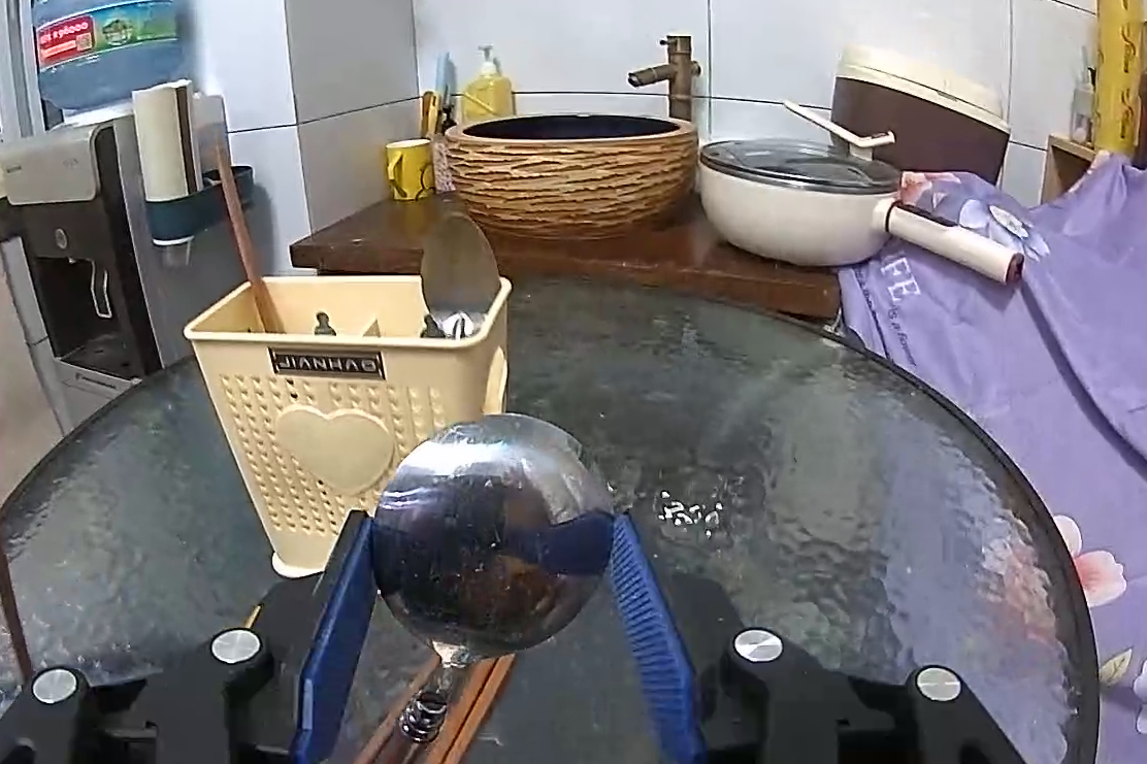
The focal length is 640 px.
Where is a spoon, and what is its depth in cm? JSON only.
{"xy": [455, 269], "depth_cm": 28.4}
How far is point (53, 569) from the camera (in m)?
0.332
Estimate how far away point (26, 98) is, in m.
0.887
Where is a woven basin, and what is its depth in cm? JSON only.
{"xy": [553, 176], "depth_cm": 79.2}
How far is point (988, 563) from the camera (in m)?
0.287
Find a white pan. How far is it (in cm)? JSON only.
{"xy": [799, 204], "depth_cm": 66.4}
